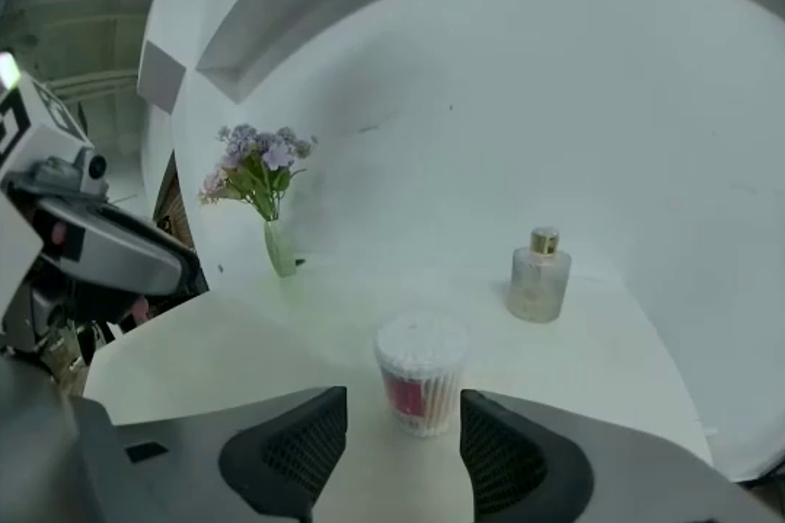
**Estimate depth: the container at (423, 373). Round it. Reply in plain English.**
The container at (423, 373) lies at roughly 0.11 metres from the camera.

**gripper aperture needed for the container at (423, 373)? Round it. Reply in plain English.**
A gripper closing on the container at (423, 373) needs an opening of about 0.04 metres.

